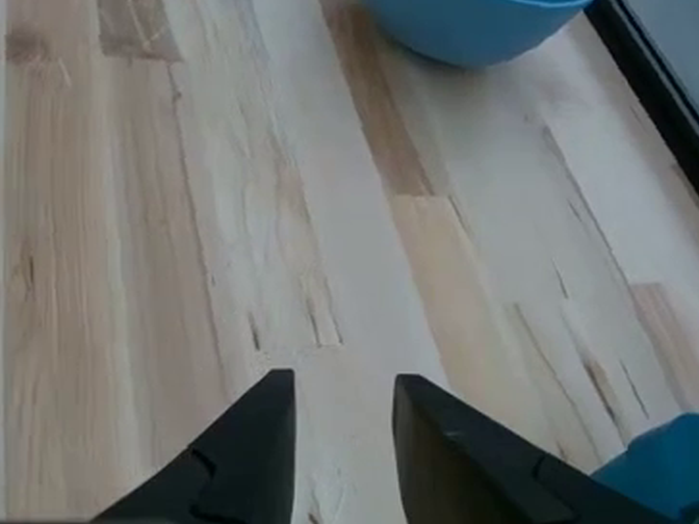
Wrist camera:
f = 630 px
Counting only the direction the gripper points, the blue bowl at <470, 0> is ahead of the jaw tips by 25.0 cm.
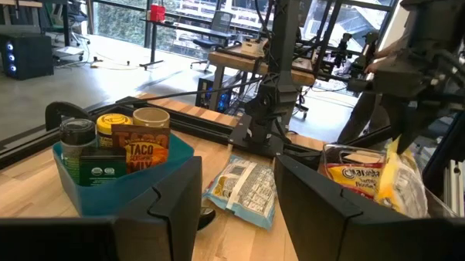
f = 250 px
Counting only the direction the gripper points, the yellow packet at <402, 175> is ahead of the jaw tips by 18.8 cm.
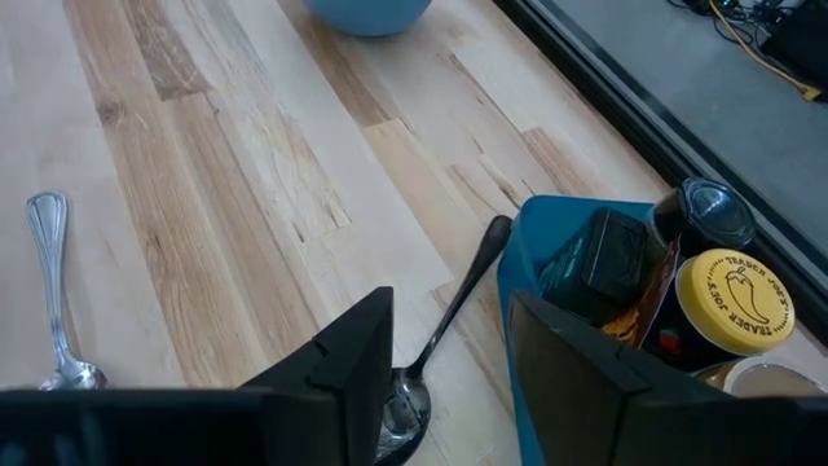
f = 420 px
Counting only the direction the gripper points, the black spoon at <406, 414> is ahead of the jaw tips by 8.3 cm.
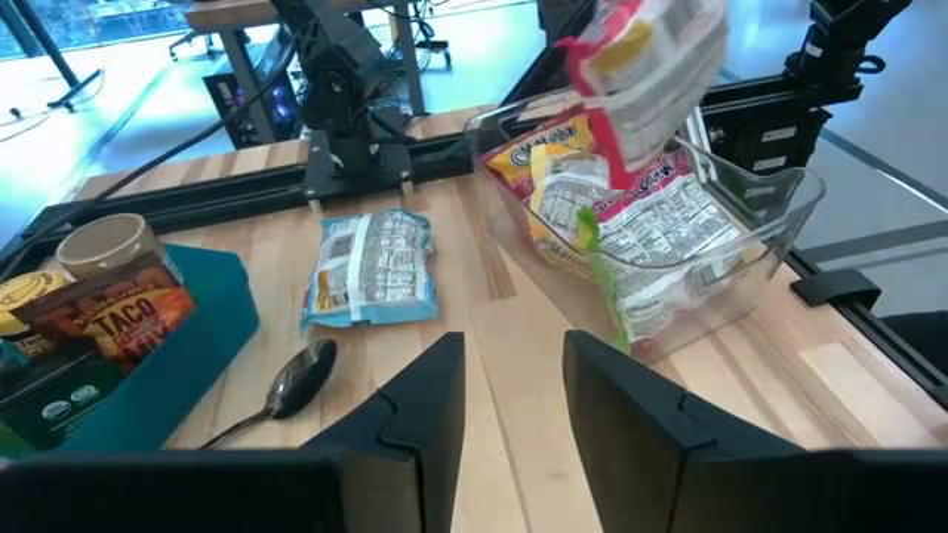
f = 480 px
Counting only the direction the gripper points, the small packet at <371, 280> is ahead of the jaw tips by 27.1 cm.
